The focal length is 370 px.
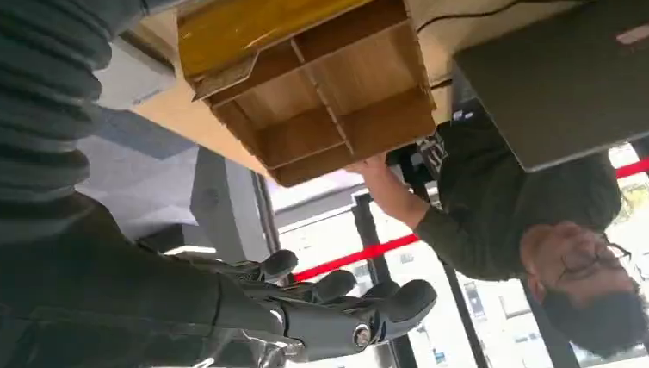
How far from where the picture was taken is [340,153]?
1.399 ft

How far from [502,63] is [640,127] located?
0.183 meters

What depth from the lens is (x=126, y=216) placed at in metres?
2.741

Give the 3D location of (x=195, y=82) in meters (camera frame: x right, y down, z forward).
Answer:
(-0.112, -0.089, 0.333)

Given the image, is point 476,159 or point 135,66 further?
point 476,159

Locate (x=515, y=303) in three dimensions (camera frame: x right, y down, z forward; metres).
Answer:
(1.579, 0.991, 2.979)

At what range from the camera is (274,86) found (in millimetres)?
398

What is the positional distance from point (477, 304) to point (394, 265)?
77.8 cm

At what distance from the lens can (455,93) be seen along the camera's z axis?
0.614 metres

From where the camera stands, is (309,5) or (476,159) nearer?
(309,5)

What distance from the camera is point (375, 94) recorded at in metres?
0.420

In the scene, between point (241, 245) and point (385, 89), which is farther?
point (241, 245)

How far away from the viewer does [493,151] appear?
99.3 cm

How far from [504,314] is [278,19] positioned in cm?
332.2

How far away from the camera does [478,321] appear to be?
3039 mm

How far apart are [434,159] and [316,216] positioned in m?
2.323

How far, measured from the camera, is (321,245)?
352.7 centimetres
